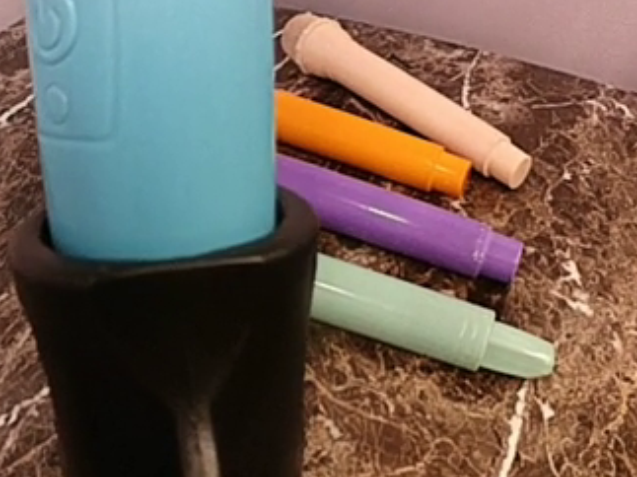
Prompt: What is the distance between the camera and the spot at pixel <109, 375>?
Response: about 0.078 meters

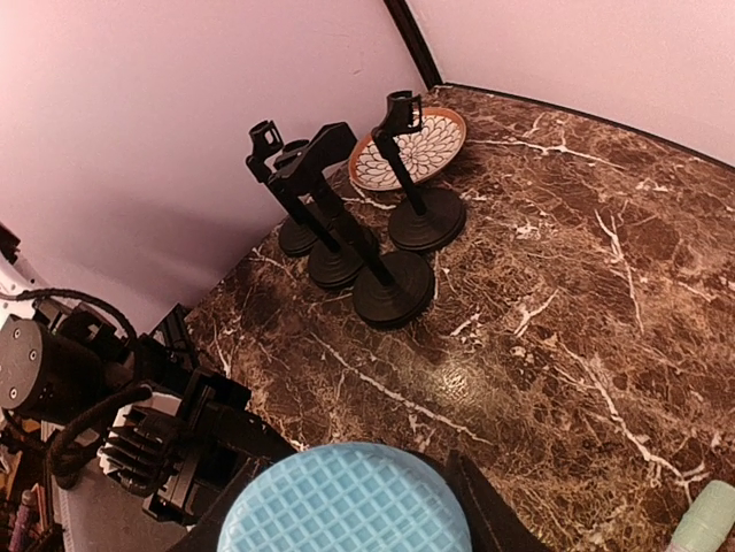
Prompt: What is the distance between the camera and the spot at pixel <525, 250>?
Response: about 0.439 meters

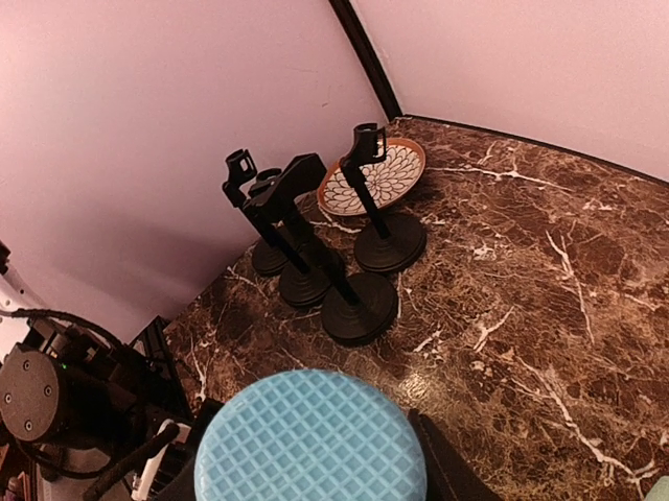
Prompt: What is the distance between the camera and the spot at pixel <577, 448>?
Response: about 0.243 meters

